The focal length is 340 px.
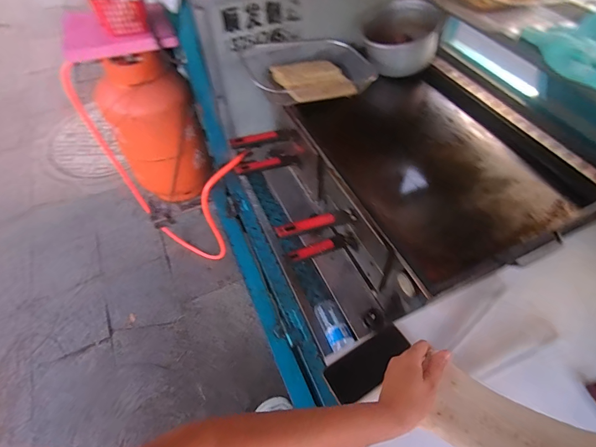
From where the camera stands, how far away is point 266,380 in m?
1.38

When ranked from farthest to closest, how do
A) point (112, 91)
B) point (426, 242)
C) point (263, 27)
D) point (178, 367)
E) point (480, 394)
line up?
point (178, 367) > point (112, 91) > point (263, 27) > point (426, 242) > point (480, 394)

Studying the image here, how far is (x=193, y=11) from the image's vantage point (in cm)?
91.2

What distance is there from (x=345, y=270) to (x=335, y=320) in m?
0.15

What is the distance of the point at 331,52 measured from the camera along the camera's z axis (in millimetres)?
1109

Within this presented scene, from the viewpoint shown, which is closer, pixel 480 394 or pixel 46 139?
pixel 480 394

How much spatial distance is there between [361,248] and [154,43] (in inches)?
33.48

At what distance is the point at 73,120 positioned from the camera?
7.720 feet

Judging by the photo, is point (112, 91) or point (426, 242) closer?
point (426, 242)

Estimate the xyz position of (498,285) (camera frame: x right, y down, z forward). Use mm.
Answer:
(409, 127, 666)

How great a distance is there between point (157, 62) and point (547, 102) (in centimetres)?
120.5

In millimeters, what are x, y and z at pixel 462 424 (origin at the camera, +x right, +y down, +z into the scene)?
(199, 241, 395)

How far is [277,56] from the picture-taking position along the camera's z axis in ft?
3.53

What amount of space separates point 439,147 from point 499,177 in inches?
6.55

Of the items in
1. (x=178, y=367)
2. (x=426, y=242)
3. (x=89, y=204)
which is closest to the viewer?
(x=426, y=242)

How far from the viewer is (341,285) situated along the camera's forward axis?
98.8 cm

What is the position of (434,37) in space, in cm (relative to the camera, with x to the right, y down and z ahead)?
(42.0, -56.7, 101.2)

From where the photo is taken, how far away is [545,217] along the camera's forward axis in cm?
71.2

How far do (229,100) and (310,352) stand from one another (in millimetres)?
819

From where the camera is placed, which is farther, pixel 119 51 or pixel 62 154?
pixel 62 154

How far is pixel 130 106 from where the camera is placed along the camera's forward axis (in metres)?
1.14

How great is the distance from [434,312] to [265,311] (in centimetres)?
51.4

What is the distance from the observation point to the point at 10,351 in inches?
59.00
